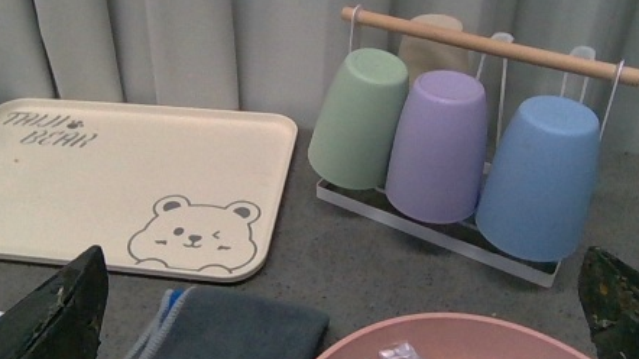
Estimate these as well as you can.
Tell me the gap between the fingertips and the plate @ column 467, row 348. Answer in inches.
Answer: 10.4 in
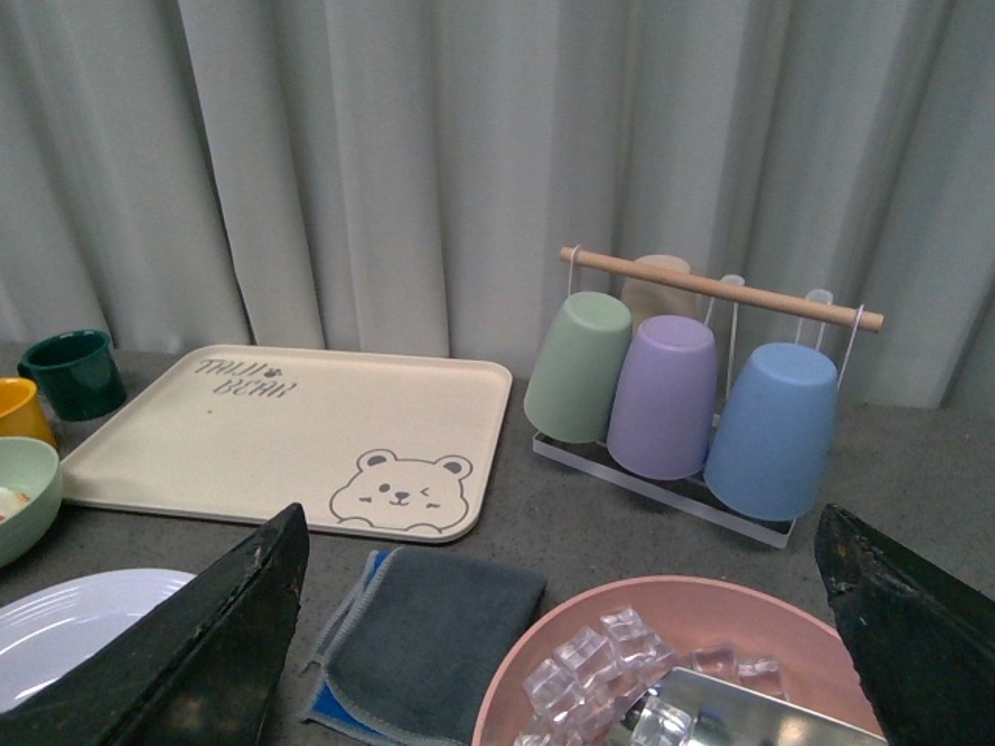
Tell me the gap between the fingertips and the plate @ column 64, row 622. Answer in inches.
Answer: 17.0 in
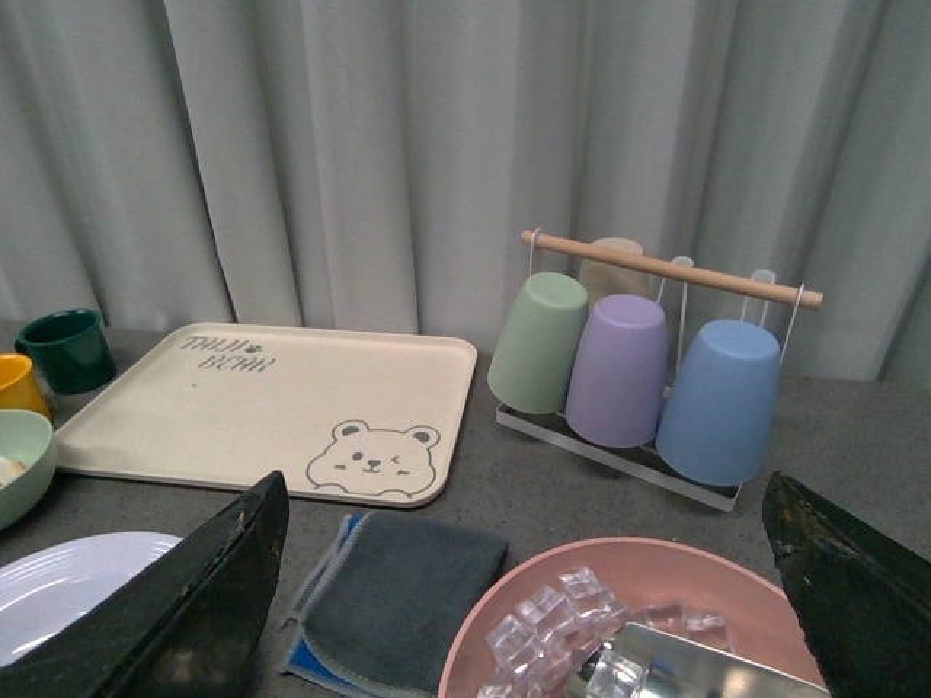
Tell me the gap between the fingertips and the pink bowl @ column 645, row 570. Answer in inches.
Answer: 10.4 in
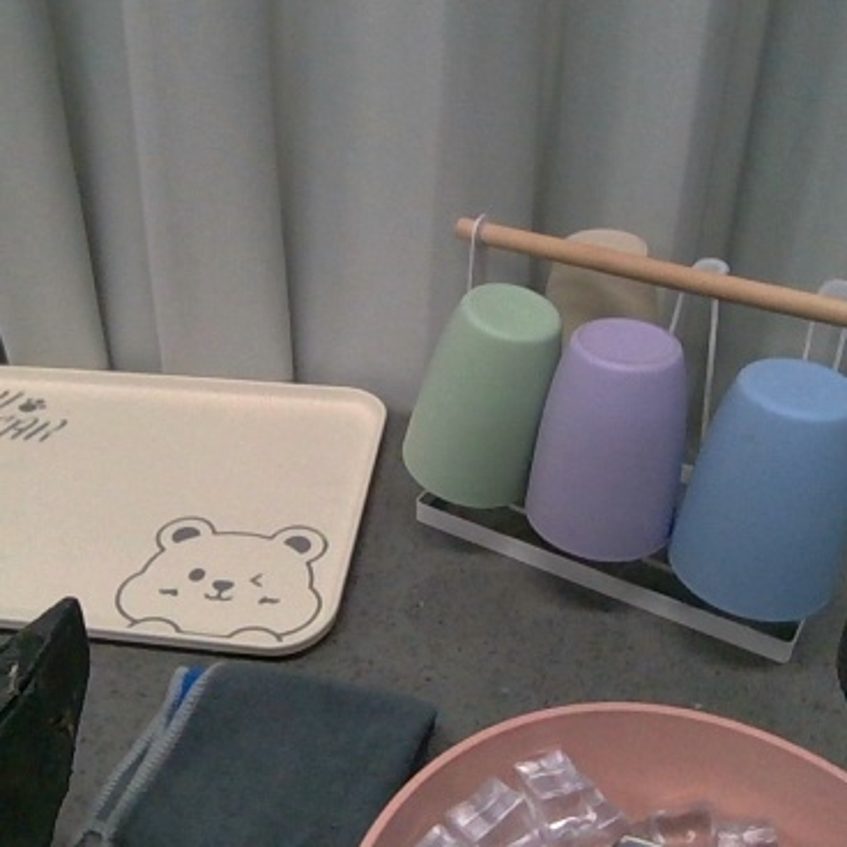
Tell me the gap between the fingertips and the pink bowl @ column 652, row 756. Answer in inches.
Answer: 10.4 in
